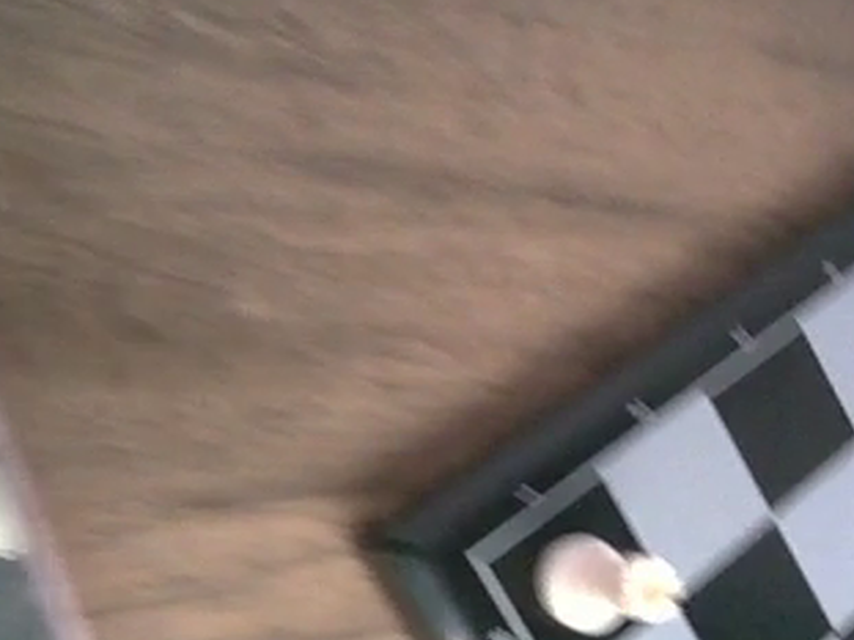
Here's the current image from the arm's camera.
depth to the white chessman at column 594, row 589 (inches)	8
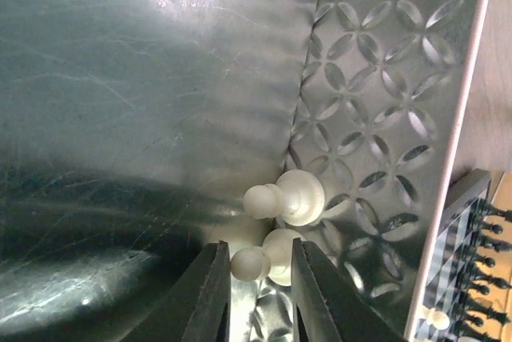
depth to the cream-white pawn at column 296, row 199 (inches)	4
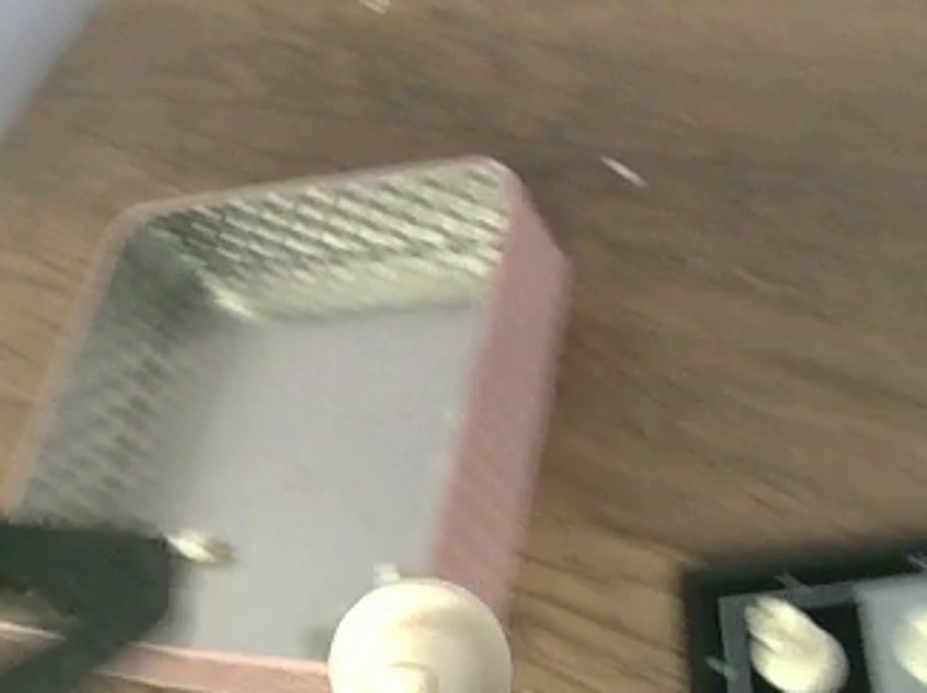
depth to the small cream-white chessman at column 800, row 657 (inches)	10
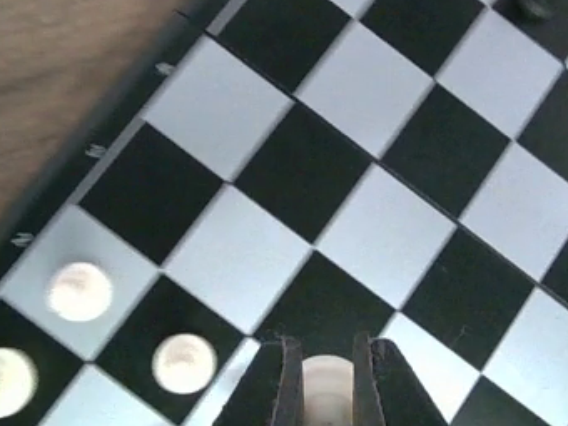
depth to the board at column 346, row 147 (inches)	8
